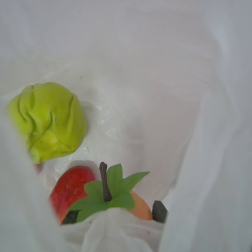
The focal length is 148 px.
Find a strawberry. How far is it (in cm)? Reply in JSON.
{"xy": [71, 190], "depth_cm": 14.7}
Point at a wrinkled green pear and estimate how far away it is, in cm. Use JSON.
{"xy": [47, 121], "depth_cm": 13.0}
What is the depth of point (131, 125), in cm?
15.5
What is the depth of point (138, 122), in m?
0.154
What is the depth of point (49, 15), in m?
0.189
